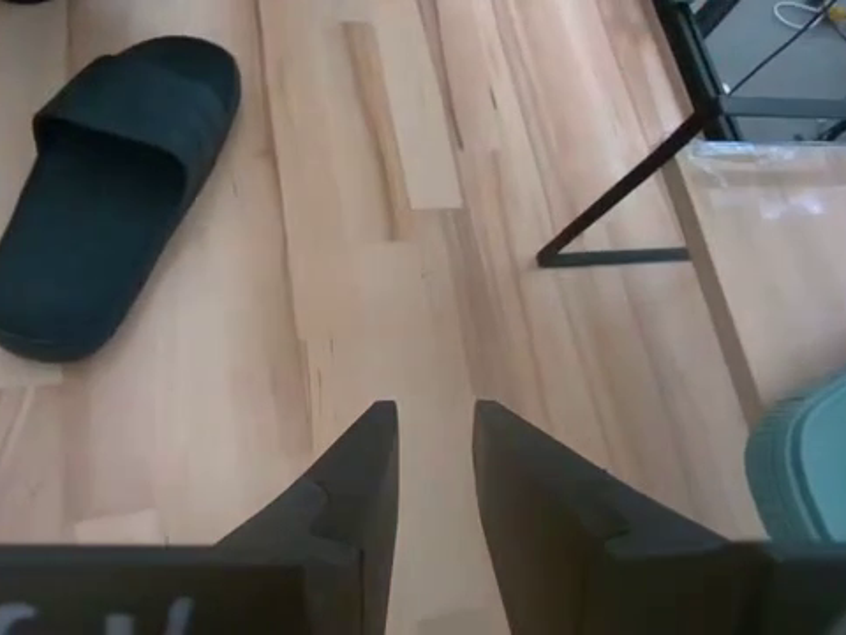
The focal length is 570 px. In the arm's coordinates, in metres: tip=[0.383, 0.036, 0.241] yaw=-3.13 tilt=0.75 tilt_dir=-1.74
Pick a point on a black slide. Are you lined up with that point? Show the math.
Black slide: pixel (133, 129)
Spot straight below the gripper: (335, 506)
Gap right in the picture ≈ -0.130 m
Gap up in the picture ≈ 0.198 m
Picture right, in the arm's axes = (cos(yaw), sin(yaw)) = (cos(-3.13), sin(-3.13)) = (-1.000, -0.012)
Picture up, in the arm's axes = (-sin(yaw), cos(yaw)) = (0.012, -1.000)
Move = gap right × picture right + gap up × picture up = -0.130 × (-1.000, -0.012) + 0.198 × (0.012, -1.000) = (0.132, -0.196) m
Goal = tip + move = (0.383, 0.036) + (0.132, -0.196) = (0.515, -0.160) m
Length of the move = √(0.132² + (-0.196)²) = 0.236 m
Lined up (within 0.02 m)? 0.236 ≥ 0.02, so no
